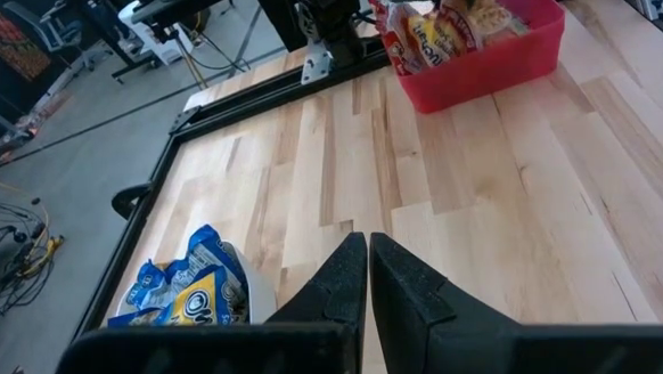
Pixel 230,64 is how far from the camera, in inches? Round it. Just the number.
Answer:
126
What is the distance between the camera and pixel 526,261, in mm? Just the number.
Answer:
303
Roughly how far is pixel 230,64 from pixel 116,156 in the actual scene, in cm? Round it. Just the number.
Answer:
122
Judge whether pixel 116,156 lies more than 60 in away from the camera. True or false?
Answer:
True
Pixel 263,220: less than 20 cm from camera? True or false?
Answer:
False
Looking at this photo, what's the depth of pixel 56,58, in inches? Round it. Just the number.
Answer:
202
